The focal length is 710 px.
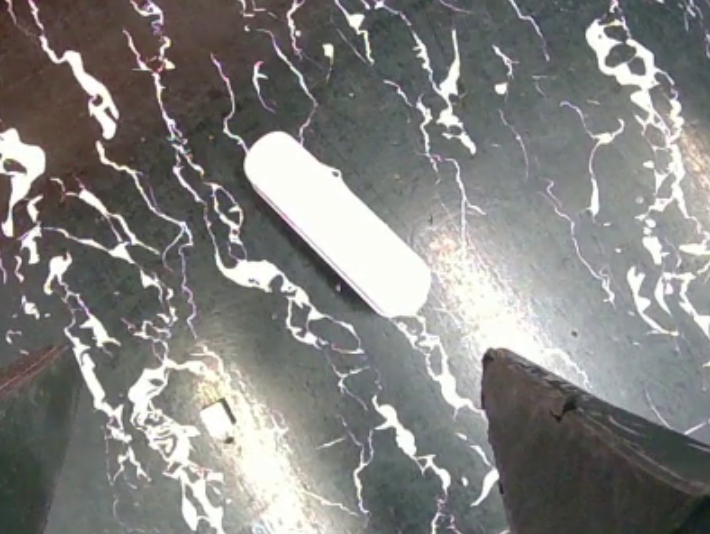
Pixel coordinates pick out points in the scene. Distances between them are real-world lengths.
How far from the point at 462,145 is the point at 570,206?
0.206 feet

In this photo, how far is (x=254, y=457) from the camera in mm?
356

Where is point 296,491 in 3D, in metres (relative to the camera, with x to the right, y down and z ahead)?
(-0.030, 0.114, 0.356)

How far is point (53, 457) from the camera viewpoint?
0.130 m

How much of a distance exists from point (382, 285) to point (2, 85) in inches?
9.12

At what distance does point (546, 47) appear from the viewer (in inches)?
14.61

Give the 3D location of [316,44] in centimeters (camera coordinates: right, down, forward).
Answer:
(-2.1, -11.6, 36.6)

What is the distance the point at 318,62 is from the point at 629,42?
0.160m

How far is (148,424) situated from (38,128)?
0.547 ft

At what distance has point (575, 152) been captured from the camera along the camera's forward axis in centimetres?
36.9

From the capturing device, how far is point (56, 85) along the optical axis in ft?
1.179

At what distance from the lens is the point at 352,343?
0.360 meters

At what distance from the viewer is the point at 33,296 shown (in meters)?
0.354

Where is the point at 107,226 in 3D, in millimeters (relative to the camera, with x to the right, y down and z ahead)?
(-130, -21, 357)

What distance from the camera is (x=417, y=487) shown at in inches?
14.12

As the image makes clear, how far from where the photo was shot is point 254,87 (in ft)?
1.194

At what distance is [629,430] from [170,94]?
12.41 inches

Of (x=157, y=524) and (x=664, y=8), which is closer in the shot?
(x=157, y=524)

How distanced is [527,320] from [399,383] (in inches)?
2.83
